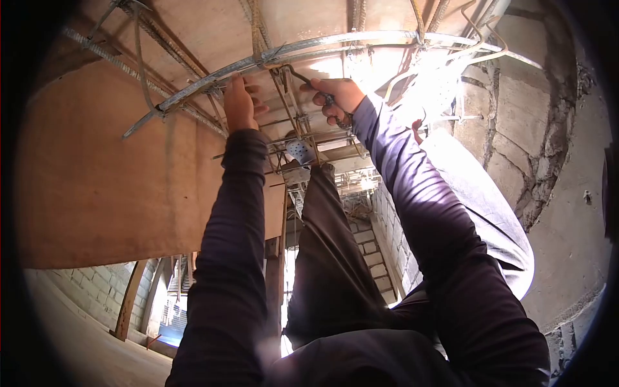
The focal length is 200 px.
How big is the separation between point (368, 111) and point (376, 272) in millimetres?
2555

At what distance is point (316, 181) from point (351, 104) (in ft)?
1.810

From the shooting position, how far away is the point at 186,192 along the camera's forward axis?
40.9 centimetres

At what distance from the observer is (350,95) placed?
27.8cm

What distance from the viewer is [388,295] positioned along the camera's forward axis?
1.990 metres

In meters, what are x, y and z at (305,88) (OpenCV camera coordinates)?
(-0.019, -0.200, 0.337)

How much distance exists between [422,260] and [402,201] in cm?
9.4

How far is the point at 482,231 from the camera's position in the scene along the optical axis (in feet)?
0.774

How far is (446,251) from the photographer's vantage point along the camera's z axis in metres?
0.207

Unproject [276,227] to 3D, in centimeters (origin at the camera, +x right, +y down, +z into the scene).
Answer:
(-22.6, 19.1, 112.4)

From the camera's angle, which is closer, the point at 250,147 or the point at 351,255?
the point at 250,147

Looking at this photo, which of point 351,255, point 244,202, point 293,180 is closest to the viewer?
point 244,202

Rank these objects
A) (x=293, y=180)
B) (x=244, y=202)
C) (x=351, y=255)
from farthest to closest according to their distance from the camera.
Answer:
(x=293, y=180), (x=351, y=255), (x=244, y=202)

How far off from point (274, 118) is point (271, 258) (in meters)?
0.684

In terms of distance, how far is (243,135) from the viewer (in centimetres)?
30.6

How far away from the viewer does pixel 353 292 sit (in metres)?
0.418

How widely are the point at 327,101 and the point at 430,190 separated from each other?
22.1 centimetres

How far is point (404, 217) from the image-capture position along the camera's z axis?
274 millimetres

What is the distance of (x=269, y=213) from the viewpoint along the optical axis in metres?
1.175

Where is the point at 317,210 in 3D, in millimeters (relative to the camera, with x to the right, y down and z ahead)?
(4, 54, 679)

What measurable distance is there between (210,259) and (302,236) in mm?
386

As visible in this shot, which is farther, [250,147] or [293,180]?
[293,180]
